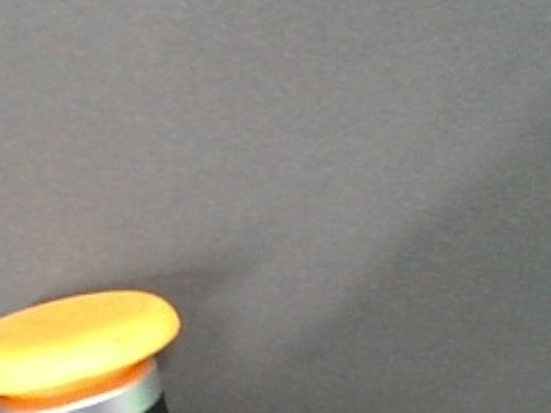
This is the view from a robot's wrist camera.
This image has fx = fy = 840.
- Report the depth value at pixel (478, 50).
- Approximately 0.167 m.
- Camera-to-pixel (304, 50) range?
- It's 0.161 m away.
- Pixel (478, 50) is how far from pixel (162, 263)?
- Around 0.073 m, point to point.
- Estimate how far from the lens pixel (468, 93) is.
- It's roughly 0.168 m from the lens.
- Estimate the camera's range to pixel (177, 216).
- Close to 0.159 m.
